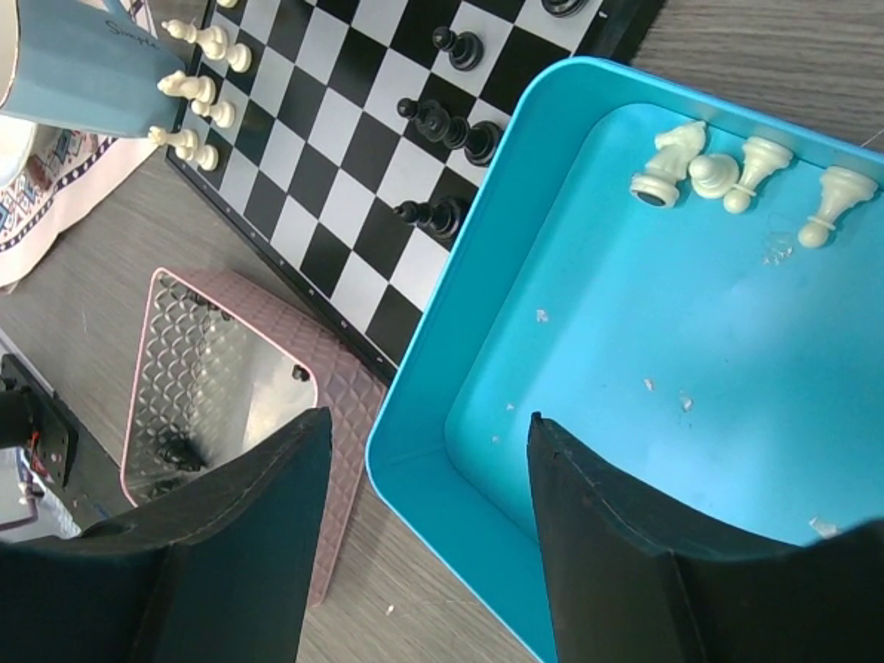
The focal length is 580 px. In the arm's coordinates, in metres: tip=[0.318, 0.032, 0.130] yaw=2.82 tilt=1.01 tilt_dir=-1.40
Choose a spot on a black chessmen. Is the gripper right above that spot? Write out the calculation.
Black chessmen: at (463, 48)
Going straight down, the gripper lands at: (598, 392)
Gap right in the image ≈ -0.049 m
Gap up in the image ≈ 0.144 m
Image right, in the arm's axes = (cos(yaw), sin(yaw)) = (cos(2.82), sin(2.82)) = (-0.949, 0.316)
Image up, in the arm's axes = (-sin(yaw), cos(yaw)) = (-0.316, -0.949)
Move = gap right * image right + gap up * image up = -0.049 * (-0.949, 0.316) + 0.144 * (-0.316, -0.949) = (0.001, -0.152) m
New position = tip + move = (0.318, 0.032) + (0.001, -0.152) = (0.319, -0.120) m
Length of the move = sqrt(0.001^2 + (-0.152)^2) = 0.152 m
Lined up (within 0.02 m)? 0.152 >= 0.02, so no
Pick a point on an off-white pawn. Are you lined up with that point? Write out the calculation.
Off-white pawn: at (846, 189)
Going straight down, the gripper lands at: (598, 392)
Gap right in the image ≈ 0.084 m
Gap up in the image ≈ 0.069 m
Image right, in the arm's axes = (cos(yaw), sin(yaw)) = (cos(2.82), sin(2.82)) = (-0.949, 0.316)
Image up, in the arm's axes = (-sin(yaw), cos(yaw)) = (-0.316, -0.949)
Move = gap right * image right + gap up * image up = 0.084 * (-0.949, 0.316) + 0.069 * (-0.316, -0.949) = (-0.102, -0.039) m
New position = tip + move = (0.318, 0.032) + (-0.102, -0.039) = (0.216, -0.007) m
Length of the move = sqrt((-0.102)^2 + (-0.039)^2) = 0.109 m
Lined up (within 0.02 m)? 0.109 >= 0.02, so no
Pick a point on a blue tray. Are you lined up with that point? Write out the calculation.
Blue tray: at (730, 362)
Going straight down, the gripper lands at: (598, 392)
Gap right in the image ≈ 0.051 m
Gap up in the image ≈ 0.014 m
Image right, in the arm's axes = (cos(yaw), sin(yaw)) = (cos(2.82), sin(2.82)) = (-0.949, 0.316)
Image up, in the arm's axes = (-sin(yaw), cos(yaw)) = (-0.316, -0.949)
Move = gap right * image right + gap up * image up = 0.051 * (-0.949, 0.316) + 0.014 * (-0.316, -0.949) = (-0.053, 0.003) m
New position = tip + move = (0.318, 0.032) + (-0.053, 0.003) = (0.265, 0.035) m
Length of the move = sqrt((-0.053)^2 + 0.003^2) = 0.053 m
Lined up (within 0.02 m)? 0.053 >= 0.02, so no
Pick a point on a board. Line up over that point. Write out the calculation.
Board: at (319, 154)
Going straight down, the gripper lands at: (598, 392)
Gap right in the image ≈ -0.152 m
Gap up in the image ≈ 0.121 m
Image right, in the arm's axes = (cos(yaw), sin(yaw)) = (cos(2.82), sin(2.82)) = (-0.949, 0.316)
Image up, in the arm's axes = (-sin(yaw), cos(yaw)) = (-0.316, -0.949)
Move = gap right * image right + gap up * image up = -0.152 * (-0.949, 0.316) + 0.121 * (-0.316, -0.949) = (0.106, -0.163) m
New position = tip + move = (0.318, 0.032) + (0.106, -0.163) = (0.424, -0.131) m
Length of the move = sqrt(0.106^2 + (-0.163)^2) = 0.194 m
Lined up to begin with (within 0.02 m)? 0.194 >= 0.02, so no
